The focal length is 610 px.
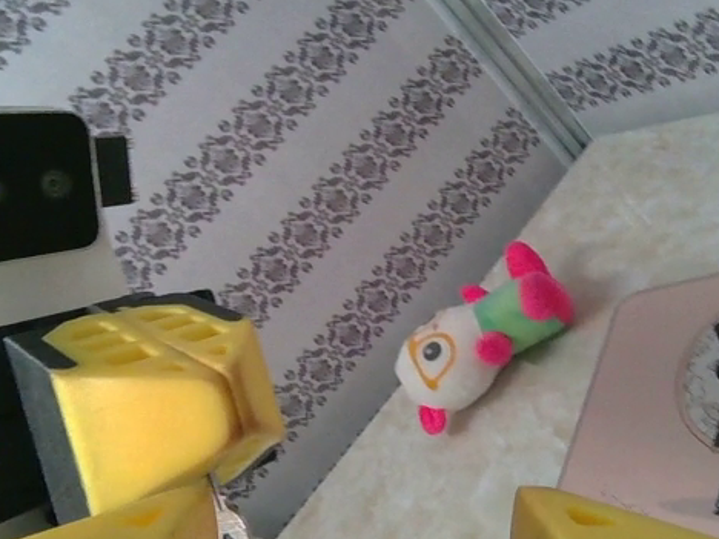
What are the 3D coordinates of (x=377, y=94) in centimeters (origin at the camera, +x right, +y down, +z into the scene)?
(2.3, -22.8, 79.7)

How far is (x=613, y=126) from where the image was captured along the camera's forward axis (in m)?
0.815

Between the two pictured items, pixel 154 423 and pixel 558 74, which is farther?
pixel 558 74

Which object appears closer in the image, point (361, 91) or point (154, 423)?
point (154, 423)

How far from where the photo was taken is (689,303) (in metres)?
0.369

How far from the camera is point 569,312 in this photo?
0.562 metres

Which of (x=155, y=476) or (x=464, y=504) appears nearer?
(x=155, y=476)

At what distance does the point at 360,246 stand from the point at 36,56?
432mm

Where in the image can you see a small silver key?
(229, 533)

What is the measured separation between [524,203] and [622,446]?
0.589 metres

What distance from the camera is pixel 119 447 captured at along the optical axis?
0.125 m

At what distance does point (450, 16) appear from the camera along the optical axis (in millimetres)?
816

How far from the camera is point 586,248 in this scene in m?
0.662

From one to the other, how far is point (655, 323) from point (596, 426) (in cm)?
7.8

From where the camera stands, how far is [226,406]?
12.4cm

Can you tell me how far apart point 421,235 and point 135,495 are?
0.724 metres

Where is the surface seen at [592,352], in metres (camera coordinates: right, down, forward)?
(0.208, 0.074, 0.536)

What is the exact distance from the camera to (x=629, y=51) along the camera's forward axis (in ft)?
2.288
